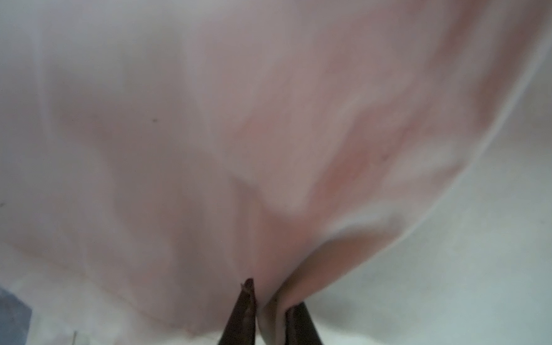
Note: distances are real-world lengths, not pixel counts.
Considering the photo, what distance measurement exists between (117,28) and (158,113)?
42 millimetres

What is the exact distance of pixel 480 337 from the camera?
85 mm

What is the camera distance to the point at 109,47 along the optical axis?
0.335 feet

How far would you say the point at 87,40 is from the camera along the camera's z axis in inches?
3.97

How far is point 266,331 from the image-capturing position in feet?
0.286

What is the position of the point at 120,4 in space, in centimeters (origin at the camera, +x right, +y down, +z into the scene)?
(-7.6, -7.6, 9.9)

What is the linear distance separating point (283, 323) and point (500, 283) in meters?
0.084

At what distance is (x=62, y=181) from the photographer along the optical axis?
0.109m

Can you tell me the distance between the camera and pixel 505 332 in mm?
83

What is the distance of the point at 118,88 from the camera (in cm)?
10.6

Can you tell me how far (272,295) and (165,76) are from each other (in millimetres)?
112

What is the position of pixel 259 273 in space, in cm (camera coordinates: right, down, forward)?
(-0.9, 4.9, 11.0)

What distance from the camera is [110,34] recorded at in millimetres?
101

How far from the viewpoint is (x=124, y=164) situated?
0.112m

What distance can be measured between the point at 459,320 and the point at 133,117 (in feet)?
0.561

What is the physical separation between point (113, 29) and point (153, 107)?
0.127 feet

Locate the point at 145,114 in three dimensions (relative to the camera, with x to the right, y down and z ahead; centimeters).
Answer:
(-6.9, -2.9, 10.9)

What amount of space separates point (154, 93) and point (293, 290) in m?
0.113
